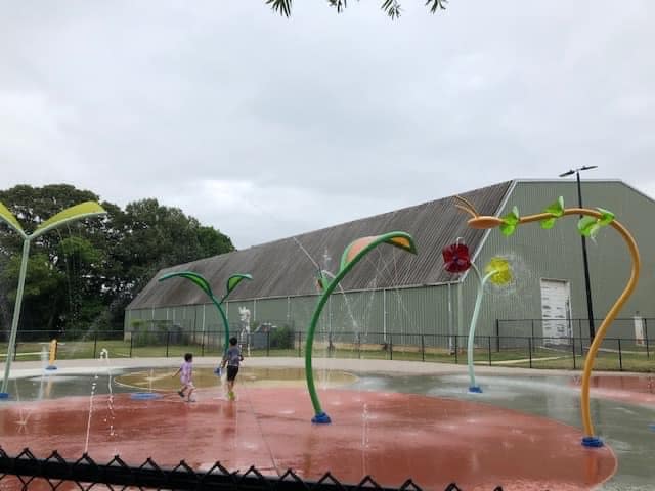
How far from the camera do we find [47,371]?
20938 millimetres

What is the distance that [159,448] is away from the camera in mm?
8219

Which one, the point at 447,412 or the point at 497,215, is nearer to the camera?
the point at 447,412

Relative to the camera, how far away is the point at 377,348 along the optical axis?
33.7m

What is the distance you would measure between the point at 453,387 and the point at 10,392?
1336cm

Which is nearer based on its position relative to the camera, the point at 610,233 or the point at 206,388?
the point at 206,388

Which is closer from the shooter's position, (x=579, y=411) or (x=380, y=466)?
(x=380, y=466)

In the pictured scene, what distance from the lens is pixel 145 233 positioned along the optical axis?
77250 millimetres

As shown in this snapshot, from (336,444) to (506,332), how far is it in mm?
24502

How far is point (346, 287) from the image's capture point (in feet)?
120

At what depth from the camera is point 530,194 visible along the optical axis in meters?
33.5

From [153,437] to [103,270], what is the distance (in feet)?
224

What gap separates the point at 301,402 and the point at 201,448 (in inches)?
215

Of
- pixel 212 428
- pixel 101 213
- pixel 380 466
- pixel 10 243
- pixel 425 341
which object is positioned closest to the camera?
pixel 380 466

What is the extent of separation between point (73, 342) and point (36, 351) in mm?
11096

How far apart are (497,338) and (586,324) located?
756cm

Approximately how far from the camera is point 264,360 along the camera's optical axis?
28.0 m

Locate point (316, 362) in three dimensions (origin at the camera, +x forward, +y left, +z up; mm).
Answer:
(28406, 588, -6412)

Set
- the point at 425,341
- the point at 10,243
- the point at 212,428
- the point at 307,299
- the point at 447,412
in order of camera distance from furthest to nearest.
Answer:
the point at 10,243 → the point at 307,299 → the point at 425,341 → the point at 447,412 → the point at 212,428

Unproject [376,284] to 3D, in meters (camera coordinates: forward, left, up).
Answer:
(34.50, -3.23, -2.62)

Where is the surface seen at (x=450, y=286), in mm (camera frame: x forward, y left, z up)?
(29766, -7071, -2377)

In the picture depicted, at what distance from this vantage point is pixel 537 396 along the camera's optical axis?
14.6 m

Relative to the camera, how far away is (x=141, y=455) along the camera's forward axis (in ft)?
25.3
